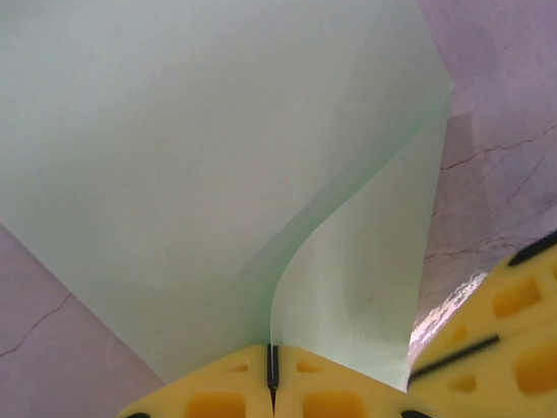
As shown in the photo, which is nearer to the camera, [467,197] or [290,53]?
[290,53]

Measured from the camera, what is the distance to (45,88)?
0.225ft

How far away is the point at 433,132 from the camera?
104 mm

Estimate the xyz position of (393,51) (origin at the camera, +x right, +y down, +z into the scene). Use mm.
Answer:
(27, -37, 96)

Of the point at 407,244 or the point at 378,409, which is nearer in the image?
the point at 378,409

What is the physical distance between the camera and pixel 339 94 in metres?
0.092

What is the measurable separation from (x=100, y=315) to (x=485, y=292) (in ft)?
0.271

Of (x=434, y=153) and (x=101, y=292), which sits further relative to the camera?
(x=434, y=153)

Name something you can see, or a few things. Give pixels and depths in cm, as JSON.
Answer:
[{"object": "sheet", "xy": [205, 156], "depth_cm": 8.1}]

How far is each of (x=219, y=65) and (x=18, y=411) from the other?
7.7 cm

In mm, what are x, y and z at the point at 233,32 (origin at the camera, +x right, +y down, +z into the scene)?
(-9, -35, 80)

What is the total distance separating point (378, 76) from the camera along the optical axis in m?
0.095

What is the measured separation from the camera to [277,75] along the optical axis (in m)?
0.085

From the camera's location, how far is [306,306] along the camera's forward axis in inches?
3.75

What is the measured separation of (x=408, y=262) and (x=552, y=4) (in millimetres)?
84

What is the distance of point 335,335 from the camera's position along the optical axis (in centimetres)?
10.0

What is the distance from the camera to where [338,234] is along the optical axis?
0.317ft
